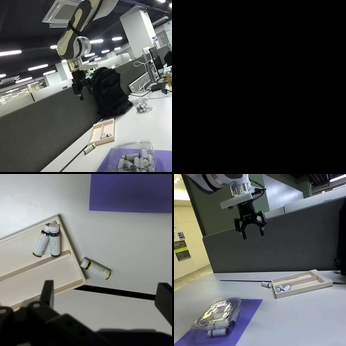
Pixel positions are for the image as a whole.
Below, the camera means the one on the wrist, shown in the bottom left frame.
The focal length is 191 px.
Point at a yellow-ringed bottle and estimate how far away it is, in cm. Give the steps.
Location: (96, 269)
Opposite edges: (81, 261), (109, 276)
Apparent size = √((109 − 81)² + (276 − 261)²) = 32 px
True size ≈ 8.2 cm
Distance from the camera = focal length × true size ÷ apparent size = 191 × 8.2 ÷ 32 = 48.9 cm
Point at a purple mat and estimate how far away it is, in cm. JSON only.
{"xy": [144, 195], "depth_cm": 42.8}
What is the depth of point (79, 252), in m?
0.48
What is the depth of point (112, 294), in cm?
52.4
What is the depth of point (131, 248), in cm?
47.4
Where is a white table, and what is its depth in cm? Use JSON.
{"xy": [150, 250], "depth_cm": 47.7}
